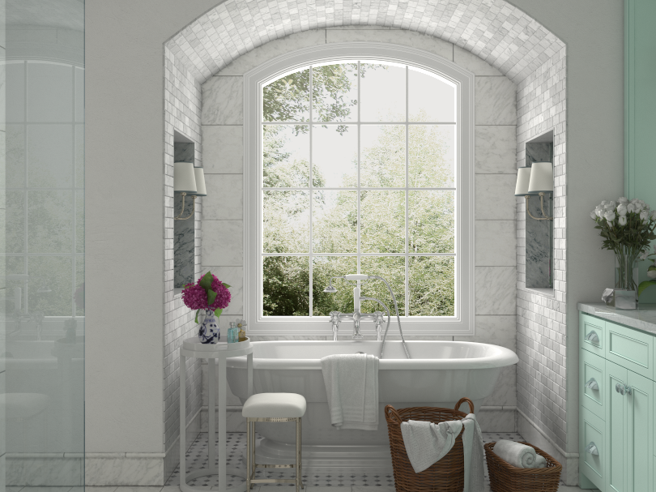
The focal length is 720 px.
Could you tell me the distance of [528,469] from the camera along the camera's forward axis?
13.1 ft

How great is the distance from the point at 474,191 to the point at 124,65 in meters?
2.79

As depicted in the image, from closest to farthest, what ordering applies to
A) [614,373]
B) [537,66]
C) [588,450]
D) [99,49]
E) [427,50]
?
1. [614,373]
2. [588,450]
3. [99,49]
4. [537,66]
5. [427,50]

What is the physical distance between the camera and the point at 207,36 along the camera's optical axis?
15.9 ft

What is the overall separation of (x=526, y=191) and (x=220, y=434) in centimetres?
268

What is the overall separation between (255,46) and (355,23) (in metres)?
0.81

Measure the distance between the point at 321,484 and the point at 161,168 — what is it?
86.8 inches

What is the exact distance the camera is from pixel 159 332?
4.48 metres

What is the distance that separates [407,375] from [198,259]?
1.93 meters

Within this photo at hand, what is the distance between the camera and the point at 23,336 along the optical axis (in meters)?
2.64

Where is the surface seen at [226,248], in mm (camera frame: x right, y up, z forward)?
(-802, -19, 5674)

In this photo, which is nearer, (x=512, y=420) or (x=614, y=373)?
(x=614, y=373)

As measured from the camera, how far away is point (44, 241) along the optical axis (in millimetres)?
2825

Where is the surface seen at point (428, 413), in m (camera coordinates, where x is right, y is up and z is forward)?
(0.66, -1.10, 4.71)

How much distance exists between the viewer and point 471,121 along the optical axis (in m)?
5.64

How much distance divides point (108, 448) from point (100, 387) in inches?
15.0

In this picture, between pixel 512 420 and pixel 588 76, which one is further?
pixel 512 420

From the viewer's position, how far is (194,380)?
17.9ft

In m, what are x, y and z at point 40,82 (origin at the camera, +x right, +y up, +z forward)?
(-1.11, 0.63, 2.77)

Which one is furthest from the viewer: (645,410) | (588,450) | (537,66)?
(537,66)

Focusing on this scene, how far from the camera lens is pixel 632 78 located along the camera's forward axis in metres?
4.36

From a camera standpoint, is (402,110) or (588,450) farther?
(402,110)

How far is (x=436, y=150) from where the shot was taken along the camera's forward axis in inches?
422
